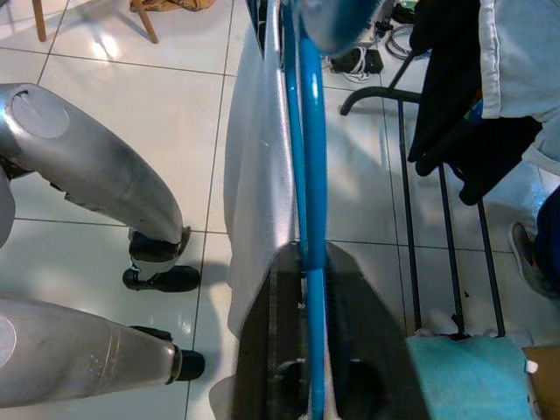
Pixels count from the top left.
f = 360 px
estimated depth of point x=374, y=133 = 125.7 cm
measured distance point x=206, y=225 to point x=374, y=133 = 67.7 cm
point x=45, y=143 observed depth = 36.7 cm
